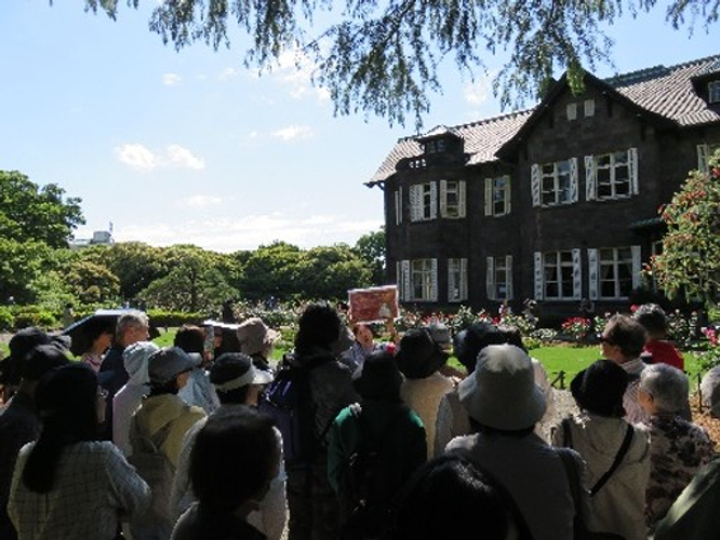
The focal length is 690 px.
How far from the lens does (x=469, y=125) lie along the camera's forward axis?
104 feet

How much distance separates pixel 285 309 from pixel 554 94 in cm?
1439

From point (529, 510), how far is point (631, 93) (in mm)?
26076

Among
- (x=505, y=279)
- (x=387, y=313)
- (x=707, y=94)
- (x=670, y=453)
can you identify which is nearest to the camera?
(x=670, y=453)

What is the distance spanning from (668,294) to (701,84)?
1450 centimetres

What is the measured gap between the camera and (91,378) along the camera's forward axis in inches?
116

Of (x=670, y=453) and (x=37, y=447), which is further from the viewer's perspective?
(x=670, y=453)

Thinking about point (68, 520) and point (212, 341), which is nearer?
point (68, 520)

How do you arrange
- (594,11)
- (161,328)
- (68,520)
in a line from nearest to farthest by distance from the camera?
1. (68,520)
2. (594,11)
3. (161,328)

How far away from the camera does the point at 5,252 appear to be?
107 feet

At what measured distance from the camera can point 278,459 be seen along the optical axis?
8.08 feet

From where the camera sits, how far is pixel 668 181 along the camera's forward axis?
22453mm

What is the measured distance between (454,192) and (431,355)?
2471 cm

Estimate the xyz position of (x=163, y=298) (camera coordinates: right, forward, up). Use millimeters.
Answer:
(-11490, 40406, -1678)

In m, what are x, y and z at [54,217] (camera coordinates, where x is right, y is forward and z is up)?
(-20.58, 46.50, 3.53)

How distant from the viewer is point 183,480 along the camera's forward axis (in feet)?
10.3

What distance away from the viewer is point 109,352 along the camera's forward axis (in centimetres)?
512

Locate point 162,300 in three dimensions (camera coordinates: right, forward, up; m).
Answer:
(-11.57, 40.47, -1.81)

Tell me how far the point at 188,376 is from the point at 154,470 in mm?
890

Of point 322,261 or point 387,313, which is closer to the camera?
point 387,313

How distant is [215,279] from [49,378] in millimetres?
39210

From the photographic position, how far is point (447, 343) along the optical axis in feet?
16.0

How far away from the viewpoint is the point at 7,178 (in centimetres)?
4503
